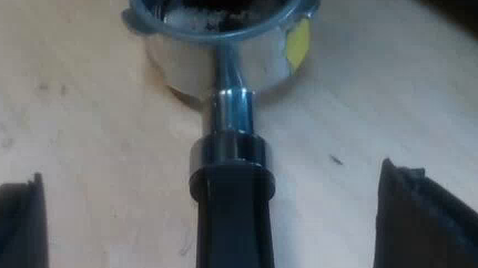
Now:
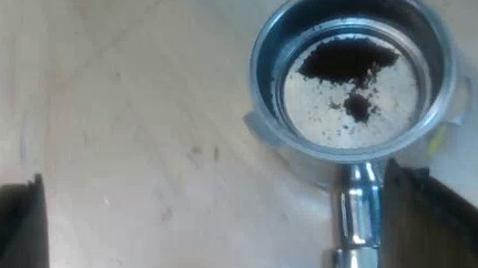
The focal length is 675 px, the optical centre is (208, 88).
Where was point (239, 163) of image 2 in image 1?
[85, 98]
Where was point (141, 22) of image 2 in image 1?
out of view
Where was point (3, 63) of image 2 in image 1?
out of view
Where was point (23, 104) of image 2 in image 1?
out of view
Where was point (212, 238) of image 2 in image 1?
[53, 164]
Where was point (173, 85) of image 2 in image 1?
[24, 32]
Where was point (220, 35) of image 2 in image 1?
out of view
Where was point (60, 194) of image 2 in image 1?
out of view
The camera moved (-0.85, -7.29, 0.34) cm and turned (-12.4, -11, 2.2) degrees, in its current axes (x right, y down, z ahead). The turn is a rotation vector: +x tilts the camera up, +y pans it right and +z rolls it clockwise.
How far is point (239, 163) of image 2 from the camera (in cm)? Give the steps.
In image 1: (85, 98)
Lens distortion: small
With the camera's turn undone = (85, 98) rotated by (12.4, 11, -2.2) degrees = (213, -47)
Parallax in y = -47 - 163 = -210 px
Pixels from centre = -47 - 88 = -135 px
Depth = (focal length * move down - pixels from centre * move ahead) / parallax = (675 * (-7.29) - (-135) * 0.34) / (-210) = (-4920.75 - (-45.9)) / (-210) = -4874.85 / (-210) = 23.2 cm
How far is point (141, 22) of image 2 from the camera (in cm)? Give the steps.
In image 1: out of view, so can't triangulate
Estimated depth ~ 25.9 cm
